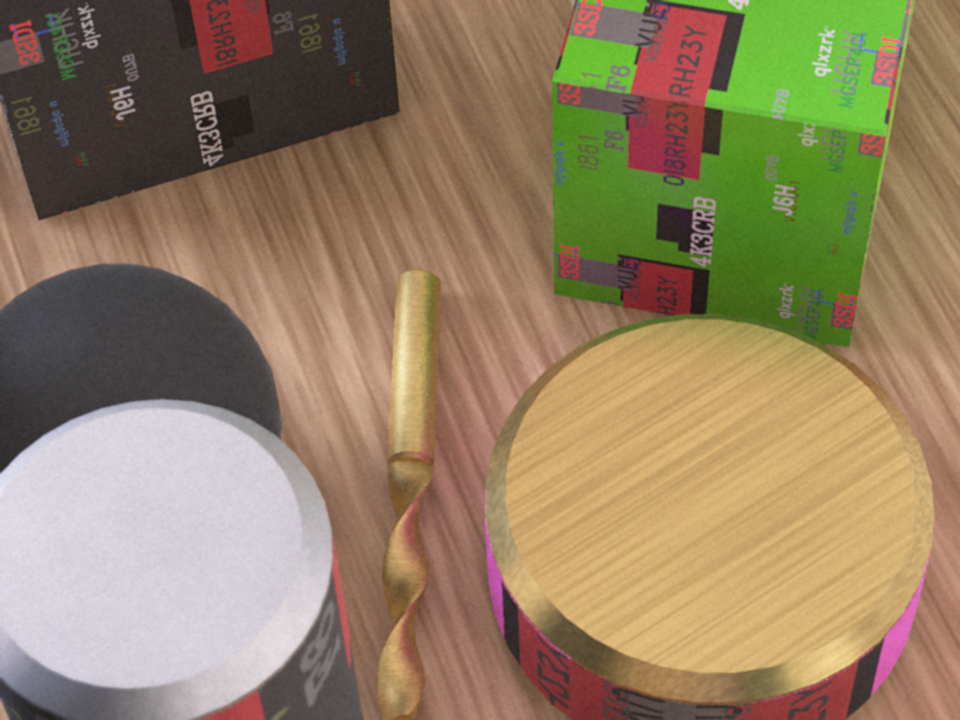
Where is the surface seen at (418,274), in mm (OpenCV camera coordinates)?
(-13, -18, 523)

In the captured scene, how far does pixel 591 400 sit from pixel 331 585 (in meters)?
0.134

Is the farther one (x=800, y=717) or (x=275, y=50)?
(x=275, y=50)

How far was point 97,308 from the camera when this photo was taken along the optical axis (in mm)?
455

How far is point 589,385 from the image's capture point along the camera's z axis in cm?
47.6

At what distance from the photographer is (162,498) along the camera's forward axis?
1.148ft

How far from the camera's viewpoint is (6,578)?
0.344m

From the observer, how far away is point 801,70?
0.468 metres

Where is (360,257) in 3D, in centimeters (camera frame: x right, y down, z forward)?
(-2.6, -2.2, 53.7)

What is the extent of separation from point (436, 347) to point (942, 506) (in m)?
0.109

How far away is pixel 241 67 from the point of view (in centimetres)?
52.7

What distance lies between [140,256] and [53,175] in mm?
26

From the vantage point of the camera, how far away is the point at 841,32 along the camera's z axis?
18.62 inches

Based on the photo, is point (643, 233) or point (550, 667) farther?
point (643, 233)

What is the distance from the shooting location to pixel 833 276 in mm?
500

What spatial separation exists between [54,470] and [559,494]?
13.4 centimetres

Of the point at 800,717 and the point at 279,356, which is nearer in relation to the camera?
the point at 800,717

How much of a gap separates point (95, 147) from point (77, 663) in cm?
21.6

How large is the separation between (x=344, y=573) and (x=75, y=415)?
0.245 feet

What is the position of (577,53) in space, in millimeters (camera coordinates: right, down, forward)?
(19, -59, 472)

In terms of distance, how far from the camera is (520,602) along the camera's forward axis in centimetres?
45.4
